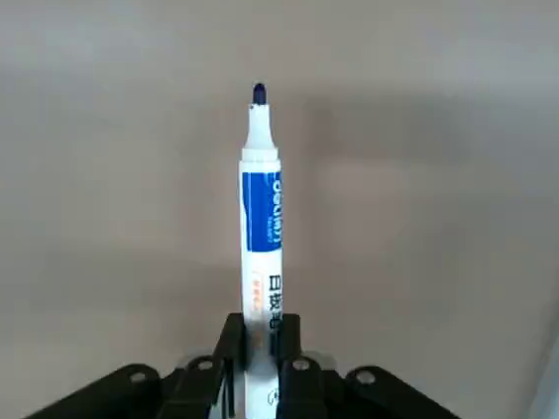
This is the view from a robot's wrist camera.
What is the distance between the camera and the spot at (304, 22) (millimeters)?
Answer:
Roughly 177 millimeters from the viewpoint.
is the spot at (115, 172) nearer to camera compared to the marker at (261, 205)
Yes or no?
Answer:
No
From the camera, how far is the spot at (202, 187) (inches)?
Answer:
Close to 7.8 inches.
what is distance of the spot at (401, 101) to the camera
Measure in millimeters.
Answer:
Roughly 191 millimeters.
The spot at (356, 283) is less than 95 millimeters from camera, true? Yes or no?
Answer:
No
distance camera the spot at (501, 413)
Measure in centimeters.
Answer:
Somewhere near 25.6 centimeters.
